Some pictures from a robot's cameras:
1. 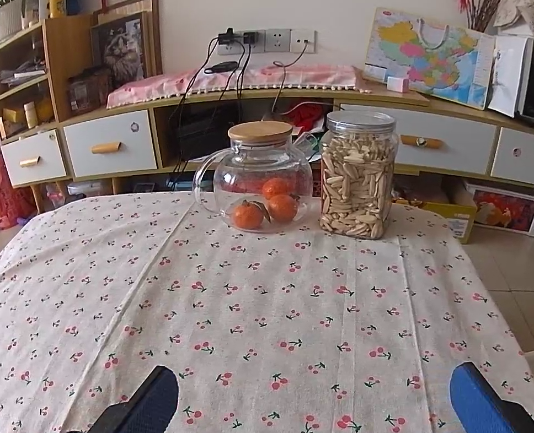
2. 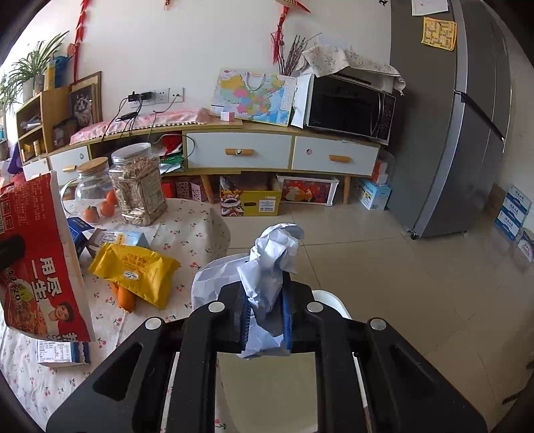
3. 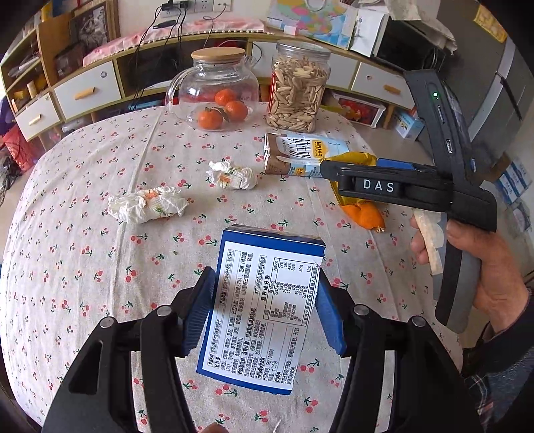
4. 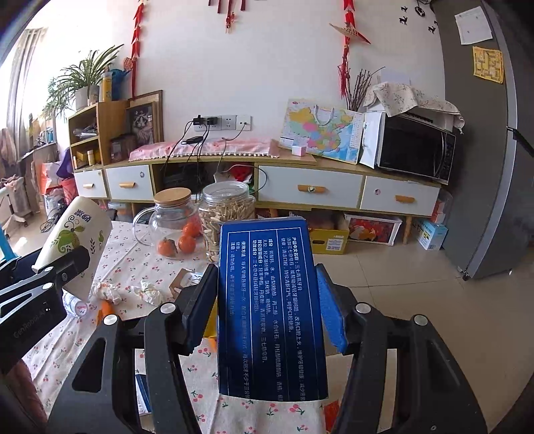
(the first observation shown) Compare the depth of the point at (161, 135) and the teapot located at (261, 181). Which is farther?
The point at (161, 135).
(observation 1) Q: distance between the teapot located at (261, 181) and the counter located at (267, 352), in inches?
9 in.
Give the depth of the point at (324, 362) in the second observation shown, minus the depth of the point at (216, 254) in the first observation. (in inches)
-14 in.
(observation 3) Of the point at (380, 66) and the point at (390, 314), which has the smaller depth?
The point at (390, 314).
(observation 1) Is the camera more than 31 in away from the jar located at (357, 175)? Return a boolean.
False
